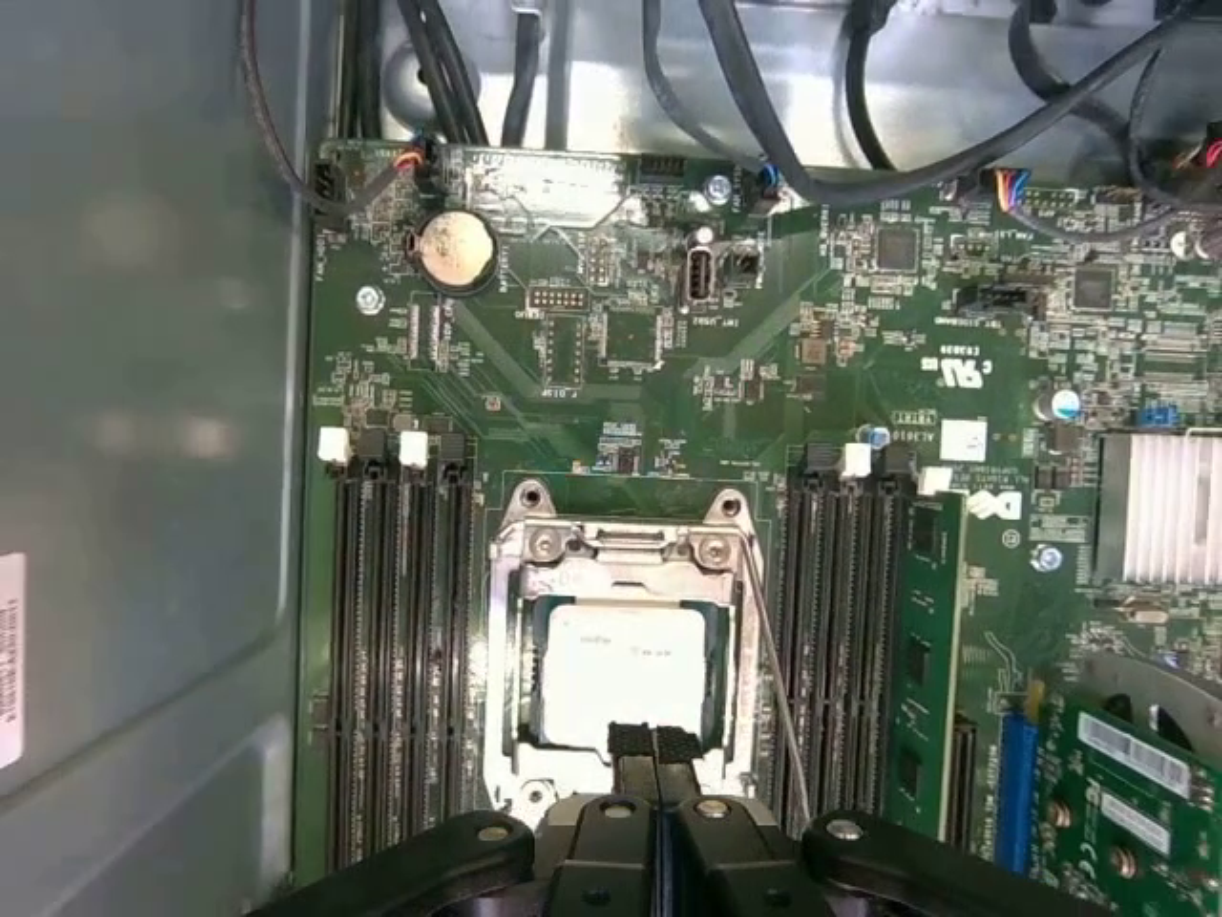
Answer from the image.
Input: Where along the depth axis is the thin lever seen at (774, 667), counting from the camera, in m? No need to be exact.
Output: The thin lever seen at (774, 667) sits 0.21 m from the camera.
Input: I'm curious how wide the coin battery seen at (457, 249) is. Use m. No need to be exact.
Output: To fit around the coin battery seen at (457, 249), the fingers should spread 0.02 m.
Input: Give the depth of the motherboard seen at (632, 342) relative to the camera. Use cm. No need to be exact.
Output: In this image, the depth of the motherboard seen at (632, 342) is roughly 21 cm.
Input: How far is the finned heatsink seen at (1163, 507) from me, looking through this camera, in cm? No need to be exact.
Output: Seen from the camera, the finned heatsink seen at (1163, 507) lies at a depth of 21 cm.
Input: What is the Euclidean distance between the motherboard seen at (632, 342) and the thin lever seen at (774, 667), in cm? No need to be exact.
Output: The direct distance between the motherboard seen at (632, 342) and the thin lever seen at (774, 667) works out to 10 cm.
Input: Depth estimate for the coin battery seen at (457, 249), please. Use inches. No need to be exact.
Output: Looking through the camera, the coin battery seen at (457, 249) is about 8 in away.
